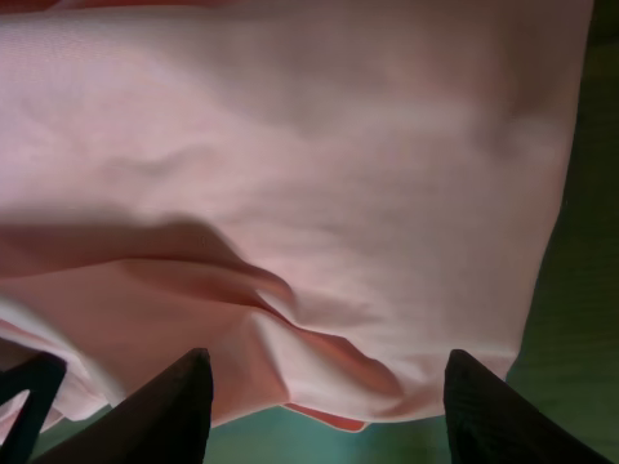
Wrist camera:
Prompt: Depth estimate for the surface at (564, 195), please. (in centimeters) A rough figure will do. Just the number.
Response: 16

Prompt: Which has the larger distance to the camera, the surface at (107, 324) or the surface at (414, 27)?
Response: surface at (107, 324)

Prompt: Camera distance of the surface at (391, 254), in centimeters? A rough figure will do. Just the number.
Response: 16

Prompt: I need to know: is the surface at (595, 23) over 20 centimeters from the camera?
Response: No

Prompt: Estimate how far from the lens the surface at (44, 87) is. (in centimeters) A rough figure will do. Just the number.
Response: 13

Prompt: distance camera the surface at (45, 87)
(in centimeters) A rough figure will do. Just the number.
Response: 13

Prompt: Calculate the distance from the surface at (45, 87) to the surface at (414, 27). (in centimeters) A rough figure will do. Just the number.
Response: 11

